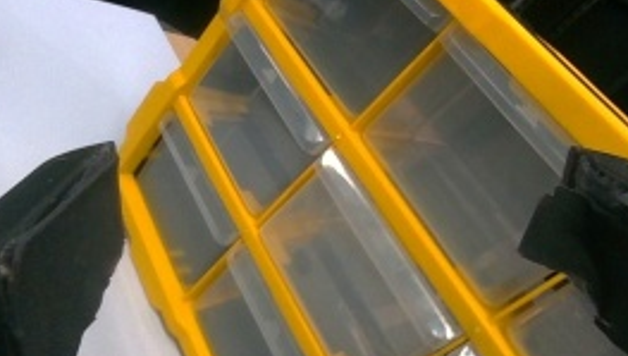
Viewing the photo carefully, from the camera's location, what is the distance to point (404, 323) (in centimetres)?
28.0

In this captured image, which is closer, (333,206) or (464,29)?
(464,29)

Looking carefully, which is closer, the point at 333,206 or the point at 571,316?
the point at 571,316

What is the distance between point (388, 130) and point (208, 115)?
0.466 feet

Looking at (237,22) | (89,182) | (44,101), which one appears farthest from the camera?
(44,101)

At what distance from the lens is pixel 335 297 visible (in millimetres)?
306

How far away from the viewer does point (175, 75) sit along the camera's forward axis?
0.379 meters

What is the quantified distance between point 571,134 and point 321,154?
131mm

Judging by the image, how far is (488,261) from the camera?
0.838 ft

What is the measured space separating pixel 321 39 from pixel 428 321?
0.560 ft

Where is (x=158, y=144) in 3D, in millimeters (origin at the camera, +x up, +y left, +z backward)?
(27, 124, -409)

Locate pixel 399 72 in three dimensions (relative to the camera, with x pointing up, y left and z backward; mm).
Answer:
(57, -46, -281)

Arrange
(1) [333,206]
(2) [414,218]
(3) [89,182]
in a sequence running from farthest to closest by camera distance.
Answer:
(1) [333,206]
(2) [414,218]
(3) [89,182]

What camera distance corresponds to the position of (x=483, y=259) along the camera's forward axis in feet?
0.843

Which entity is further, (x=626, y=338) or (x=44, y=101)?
(x=44, y=101)

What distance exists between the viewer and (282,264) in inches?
12.88

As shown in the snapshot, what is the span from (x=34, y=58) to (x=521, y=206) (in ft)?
1.482

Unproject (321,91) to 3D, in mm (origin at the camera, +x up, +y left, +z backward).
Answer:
(51, -4, -307)

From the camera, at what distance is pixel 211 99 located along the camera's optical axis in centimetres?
36.7

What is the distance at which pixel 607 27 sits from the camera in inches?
62.42

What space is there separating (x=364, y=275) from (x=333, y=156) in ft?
0.225

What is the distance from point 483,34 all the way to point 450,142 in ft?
0.181

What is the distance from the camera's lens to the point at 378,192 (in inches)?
11.15
